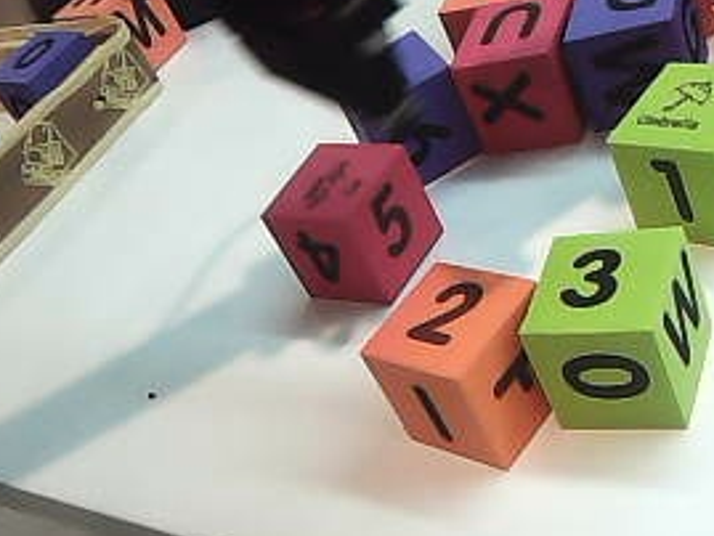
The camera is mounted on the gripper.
Does a tool sliding straight from the orange block at (447, 359) to the lime-green block at (707, 147) move toward the image's right edge?
Options: yes | no
yes

Suppose this photo were printed on window glass so it reads correctly from indoors. Seen from outdoors, is the lime-green block at (707, 147) to the right or left of the orange block at (447, 359)?
Options: right | left
left

